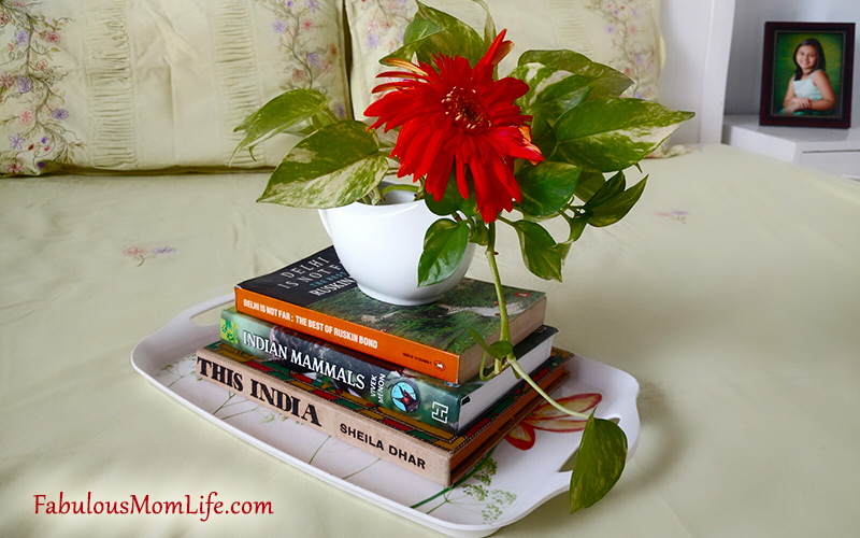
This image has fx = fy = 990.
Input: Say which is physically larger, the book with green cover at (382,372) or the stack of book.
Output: the stack of book
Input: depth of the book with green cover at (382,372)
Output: 68.8 centimeters
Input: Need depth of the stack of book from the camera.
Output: 69.3 centimeters
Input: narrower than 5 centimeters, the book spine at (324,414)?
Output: yep
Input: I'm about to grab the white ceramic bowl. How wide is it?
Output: 10.8 centimeters
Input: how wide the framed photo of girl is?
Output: 18.9 centimeters
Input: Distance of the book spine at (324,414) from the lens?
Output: 69.9 centimeters
